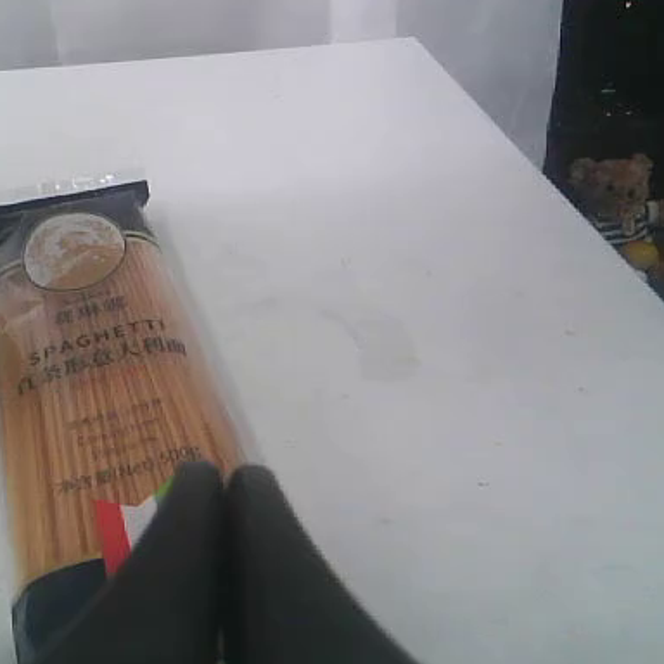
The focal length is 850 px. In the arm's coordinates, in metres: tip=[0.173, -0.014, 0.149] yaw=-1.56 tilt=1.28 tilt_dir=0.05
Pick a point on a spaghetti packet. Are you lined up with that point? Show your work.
Spaghetti packet: pixel (90, 391)
Spot straight below the gripper: below the image
Offset right in the image ≈ -0.064 m
Offset up in the image ≈ 0.170 m
Image right, in the arm's axes = (cos(yaw), sin(yaw)) = (cos(-1.56), sin(-1.56)) = (0.011, -1.000)
Image up, in the arm's axes = (-sin(yaw), cos(yaw)) = (1.000, 0.011)
Move = offset right · image right + offset up · image up = -0.064 · (0.011, -1.000) + 0.170 · (1.000, 0.011) = (0.169, 0.066) m
Goal = tip + move = (0.173, -0.014) + (0.169, 0.066) = (0.342, 0.052) m
Length of the move = √(0.169² + 0.066²) = 0.181 m
Lined up (within 0.02 m)? 0.181 ≥ 0.02, so no
